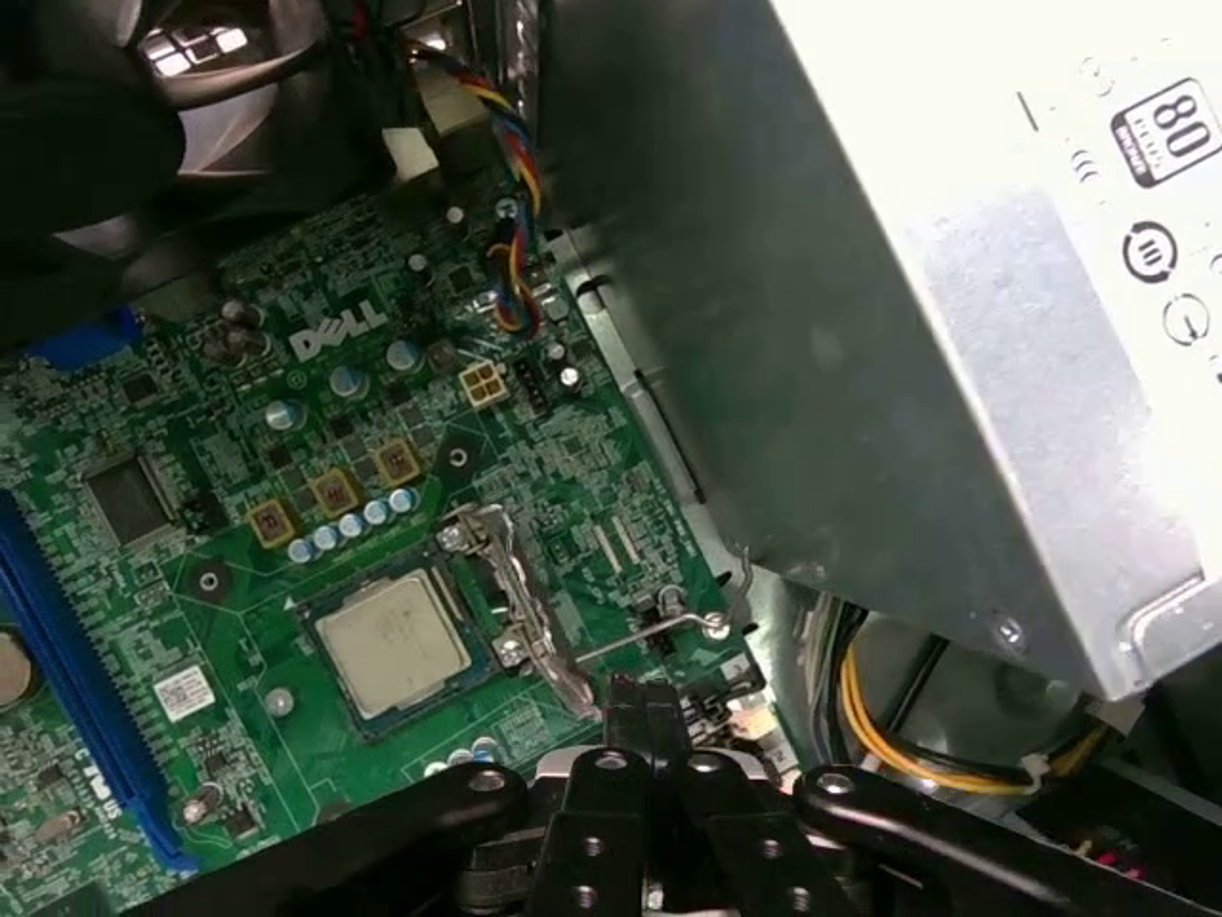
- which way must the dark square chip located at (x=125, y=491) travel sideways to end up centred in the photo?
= right
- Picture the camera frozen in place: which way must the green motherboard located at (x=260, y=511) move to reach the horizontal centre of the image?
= right
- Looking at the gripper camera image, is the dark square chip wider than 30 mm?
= nope
